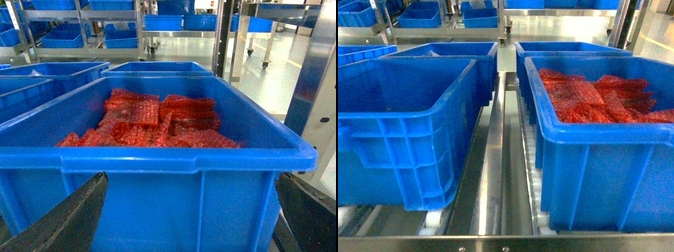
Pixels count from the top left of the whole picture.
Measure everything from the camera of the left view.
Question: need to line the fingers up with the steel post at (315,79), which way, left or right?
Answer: right

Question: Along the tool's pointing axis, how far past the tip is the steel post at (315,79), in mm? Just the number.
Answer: 198

